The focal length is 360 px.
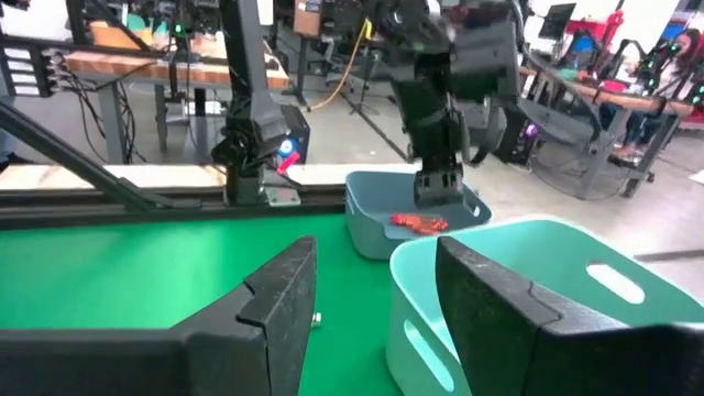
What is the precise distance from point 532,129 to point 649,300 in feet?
10.638

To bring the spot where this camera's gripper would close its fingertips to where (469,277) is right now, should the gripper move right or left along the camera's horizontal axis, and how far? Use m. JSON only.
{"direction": "right", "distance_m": 0.017}

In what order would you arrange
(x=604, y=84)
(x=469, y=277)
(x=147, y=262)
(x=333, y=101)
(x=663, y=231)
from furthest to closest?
(x=333, y=101) → (x=604, y=84) → (x=663, y=231) → (x=147, y=262) → (x=469, y=277)

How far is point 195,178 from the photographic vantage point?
1.992 ft

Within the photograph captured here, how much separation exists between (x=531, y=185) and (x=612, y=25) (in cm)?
170.5

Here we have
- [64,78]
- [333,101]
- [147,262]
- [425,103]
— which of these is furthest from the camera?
[333,101]

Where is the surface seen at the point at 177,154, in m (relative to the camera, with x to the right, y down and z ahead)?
(-1.088, -0.252, 2.253)

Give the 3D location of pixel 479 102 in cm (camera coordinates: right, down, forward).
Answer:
(13.4, -9.5, 37.0)

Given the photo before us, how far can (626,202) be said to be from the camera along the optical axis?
9.776 feet

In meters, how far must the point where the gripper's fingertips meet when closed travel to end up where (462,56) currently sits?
0.301

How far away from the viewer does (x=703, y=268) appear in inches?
87.53

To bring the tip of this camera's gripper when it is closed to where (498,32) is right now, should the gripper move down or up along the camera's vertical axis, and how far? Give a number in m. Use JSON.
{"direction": "up", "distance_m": 0.172}

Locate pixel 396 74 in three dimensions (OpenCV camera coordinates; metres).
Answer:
(0.048, -0.125, 0.372)

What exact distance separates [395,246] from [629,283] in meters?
0.262

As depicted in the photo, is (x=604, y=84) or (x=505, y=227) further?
(x=604, y=84)

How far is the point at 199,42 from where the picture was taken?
162.1cm

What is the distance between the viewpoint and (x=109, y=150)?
1.435 m

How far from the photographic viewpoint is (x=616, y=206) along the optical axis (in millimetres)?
2881

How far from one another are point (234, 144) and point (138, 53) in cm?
121.8

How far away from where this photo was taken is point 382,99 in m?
4.603

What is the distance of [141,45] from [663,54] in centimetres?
360.9

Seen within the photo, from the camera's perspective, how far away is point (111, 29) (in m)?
1.432

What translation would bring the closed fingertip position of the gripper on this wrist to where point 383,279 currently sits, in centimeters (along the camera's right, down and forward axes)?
(3.3, 9.4, 36.4)

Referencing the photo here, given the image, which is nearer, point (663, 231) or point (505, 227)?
point (505, 227)

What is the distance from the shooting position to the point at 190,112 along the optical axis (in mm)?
2503

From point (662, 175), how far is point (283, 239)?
4.718m

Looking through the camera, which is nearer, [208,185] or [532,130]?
[208,185]
